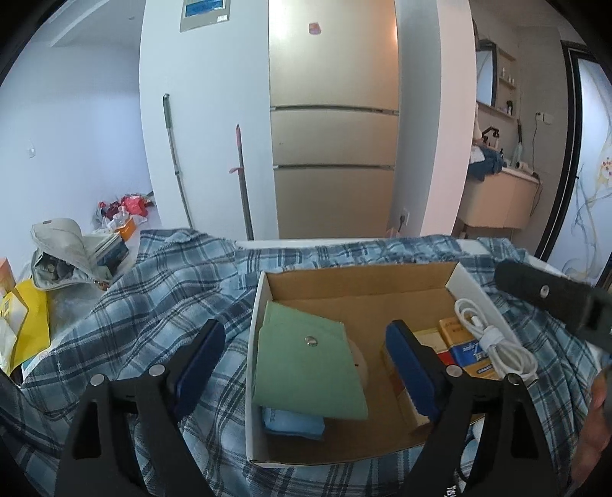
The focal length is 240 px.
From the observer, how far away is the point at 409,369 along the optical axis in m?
0.08

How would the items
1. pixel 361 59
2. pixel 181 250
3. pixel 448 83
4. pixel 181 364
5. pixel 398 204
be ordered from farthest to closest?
pixel 398 204 → pixel 448 83 → pixel 361 59 → pixel 181 250 → pixel 181 364

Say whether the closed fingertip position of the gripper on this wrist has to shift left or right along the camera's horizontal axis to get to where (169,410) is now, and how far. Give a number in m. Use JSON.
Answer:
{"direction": "left", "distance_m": 0.040}

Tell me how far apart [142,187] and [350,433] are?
3544 millimetres

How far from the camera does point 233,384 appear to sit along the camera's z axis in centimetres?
17.0

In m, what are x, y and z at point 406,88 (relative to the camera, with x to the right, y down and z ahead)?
(0.610, -1.029, 1.051)

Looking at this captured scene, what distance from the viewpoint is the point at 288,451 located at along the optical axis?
0.412 feet

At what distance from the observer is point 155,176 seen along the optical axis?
1.32m

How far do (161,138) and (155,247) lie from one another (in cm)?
139.0

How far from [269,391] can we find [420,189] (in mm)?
1306

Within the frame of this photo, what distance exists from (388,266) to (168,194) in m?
1.63

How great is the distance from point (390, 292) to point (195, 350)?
235 mm

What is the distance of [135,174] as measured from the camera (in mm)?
2403

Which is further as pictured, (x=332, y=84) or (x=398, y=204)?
(x=398, y=204)

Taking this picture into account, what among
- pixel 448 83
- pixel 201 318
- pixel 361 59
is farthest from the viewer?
pixel 448 83

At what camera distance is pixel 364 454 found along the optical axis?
121 millimetres

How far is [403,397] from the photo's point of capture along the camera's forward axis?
0.496ft

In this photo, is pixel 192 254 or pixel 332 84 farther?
pixel 332 84

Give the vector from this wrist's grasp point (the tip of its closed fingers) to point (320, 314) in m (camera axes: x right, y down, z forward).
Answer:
(0.016, 0.025, 0.110)

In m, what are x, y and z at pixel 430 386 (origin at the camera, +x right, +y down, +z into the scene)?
(0.042, 0.043, 0.062)

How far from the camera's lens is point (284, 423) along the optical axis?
123 mm

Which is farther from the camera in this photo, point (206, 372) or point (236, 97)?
point (236, 97)

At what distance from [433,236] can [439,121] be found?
0.87 meters

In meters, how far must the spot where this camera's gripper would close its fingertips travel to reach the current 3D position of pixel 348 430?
0.10

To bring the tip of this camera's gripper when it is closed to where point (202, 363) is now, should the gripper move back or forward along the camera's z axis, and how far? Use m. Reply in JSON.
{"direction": "back", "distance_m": 0.052}

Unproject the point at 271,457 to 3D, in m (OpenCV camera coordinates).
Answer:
(-0.025, 0.142, 0.121)

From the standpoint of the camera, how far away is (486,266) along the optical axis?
27.6 cm
